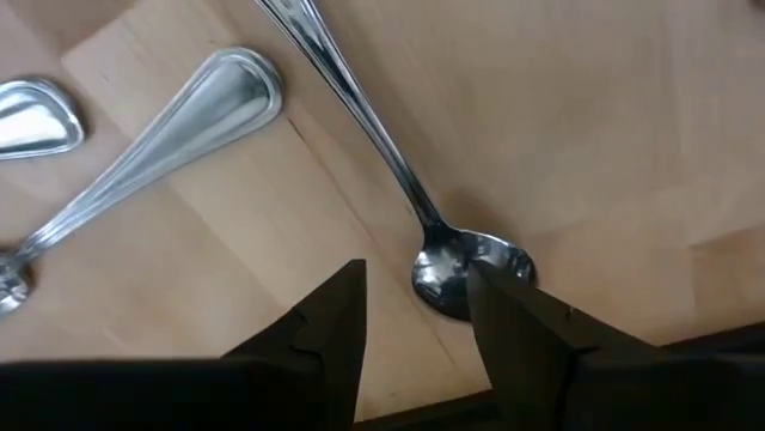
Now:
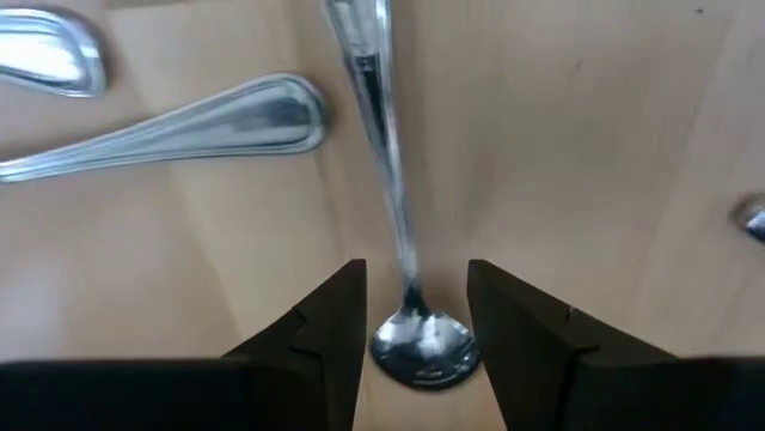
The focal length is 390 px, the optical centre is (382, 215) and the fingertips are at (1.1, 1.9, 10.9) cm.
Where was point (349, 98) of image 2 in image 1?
[291, 49]
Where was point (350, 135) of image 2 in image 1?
[306, 85]
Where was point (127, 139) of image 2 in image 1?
[122, 169]
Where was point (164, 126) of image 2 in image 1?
[145, 145]
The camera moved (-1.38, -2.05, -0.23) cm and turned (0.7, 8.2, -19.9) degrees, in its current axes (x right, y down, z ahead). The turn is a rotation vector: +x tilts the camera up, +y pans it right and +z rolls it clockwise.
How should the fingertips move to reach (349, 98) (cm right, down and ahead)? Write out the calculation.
In image 1: (291, 49)
Lens distortion: small
Corrected for the turn = (291, 49) rotated by (-0.7, -8.2, 19.9) degrees = (296, 18)
Shift in y = 18 - 98 = -80 px
Pixels from centre = 18 - 215 = -197 px
Depth = (focal length * move down - pixels from centre * move ahead) / shift = (390 * (-2.05) - (-197) * (-0.23)) / (-80) = (-799.5 - 45.31) / (-80) = -844.81 / (-80) = 10.6 cm
Right of the camera = (x - centre x) * depth / focal length = (349 - 382) * 10.6 / 390 = -0.9 cm
Down from the camera = (y - centre y) * depth / focal length = (98 - 215) * 10.6 / 390 = -3.2 cm
From the fingertips = (right, down, depth) - fingertips = (-0.9, -3.2, 10.6) - (1.1, 1.9, 10.9) = (-2.0, -5.1, -0.3) cm
Between the fingers? no
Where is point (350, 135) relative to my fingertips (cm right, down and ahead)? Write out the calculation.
In image 1: (306, 85)
Lens distortion: small
Corrected for the turn = (306, 85) rotated by (-0.7, -8.2, 19.9) degrees = (298, 58)
Shift in y = 58 - 135 = -77 px
Pixels from centre = 58 - 215 = -157 px
Depth = (focal length * move down - pixels from centre * move ahead) / shift = (390 * (-2.05) - (-157) * (-0.23)) / (-77) = (-799.5 - 36.11) / (-77) = -835.61 / (-77) = 10.9 cm
Right of the camera = (x - centre x) * depth / focal length = (350 - 382) * 10.9 / 390 = -0.9 cm
Down from the camera = (y - centre y) * depth / focal length = (135 - 215) * 10.9 / 390 = -2.2 cm
From the fingertips = (right, down, depth) - fingertips = (-0.9, -2.2, 10.9) - (1.1, 1.9, 10.9) = (-2.0, -4.1, 0.0) cm
Between the fingers? no
